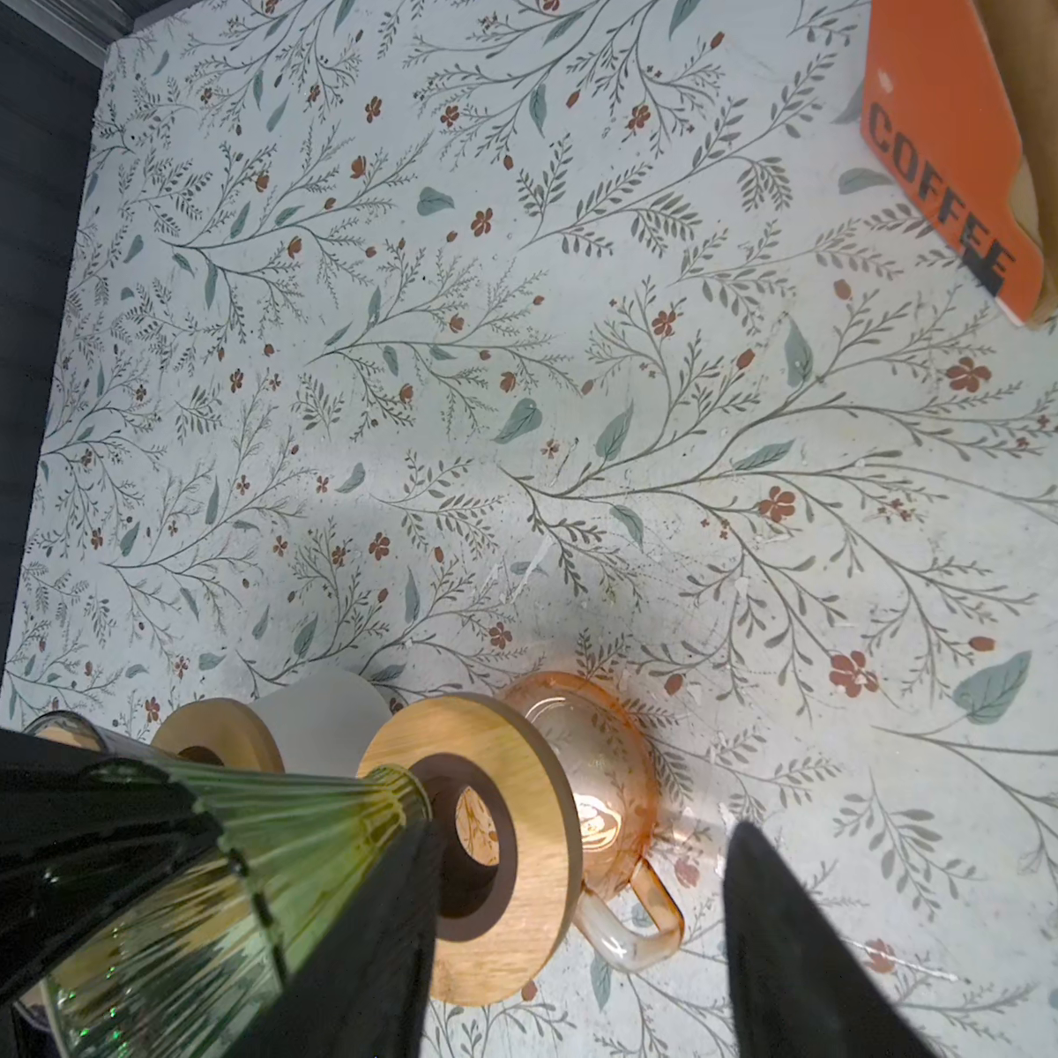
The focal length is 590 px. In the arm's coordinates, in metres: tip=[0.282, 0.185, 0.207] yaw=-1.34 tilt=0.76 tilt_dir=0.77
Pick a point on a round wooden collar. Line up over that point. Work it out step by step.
Round wooden collar: at (456, 740)
Going straight down, the gripper lands at: (769, 702)
Gap right in the image ≈ -0.099 m
Gap up in the image ≈ -0.006 m
Image right, in the arm's axes = (cos(yaw), sin(yaw)) = (cos(-1.34), sin(-1.34)) = (0.229, -0.973)
Image up, in the arm's axes = (-sin(yaw), cos(yaw)) = (0.973, 0.229)
Move = gap right × image right + gap up × image up = -0.099 × (0.229, -0.973) + (-0.006) × (0.973, 0.229) = (-0.029, 0.095) m
New position = tip + move = (0.282, 0.185) + (-0.029, 0.095) = (0.253, 0.280) m
Distance to move = √((-0.029)² + 0.095²) = 0.099 m
Lined up before the move (within 0.02 m)? 0.099 ≥ 0.02, so no
